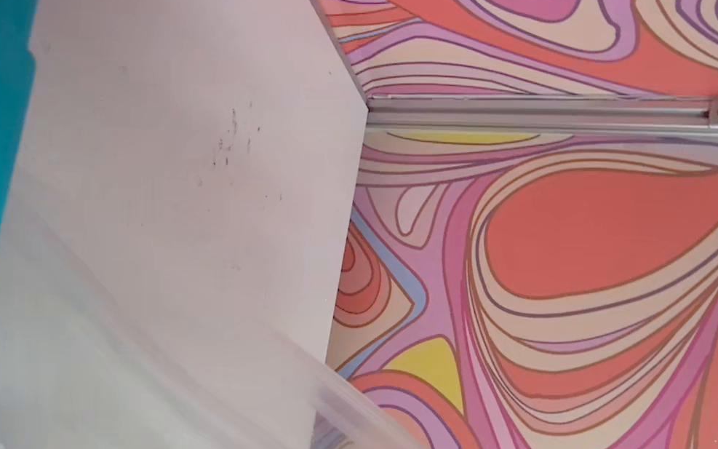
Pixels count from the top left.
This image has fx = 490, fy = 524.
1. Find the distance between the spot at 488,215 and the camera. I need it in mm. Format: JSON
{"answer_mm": 689}
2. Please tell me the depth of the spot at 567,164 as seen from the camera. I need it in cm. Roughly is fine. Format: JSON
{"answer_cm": 68}
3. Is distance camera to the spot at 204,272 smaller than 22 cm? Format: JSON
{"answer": false}
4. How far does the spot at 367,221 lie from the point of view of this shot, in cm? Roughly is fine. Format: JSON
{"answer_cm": 74}
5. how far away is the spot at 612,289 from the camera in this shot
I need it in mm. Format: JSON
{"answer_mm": 620}
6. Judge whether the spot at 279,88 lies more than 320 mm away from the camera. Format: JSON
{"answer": true}
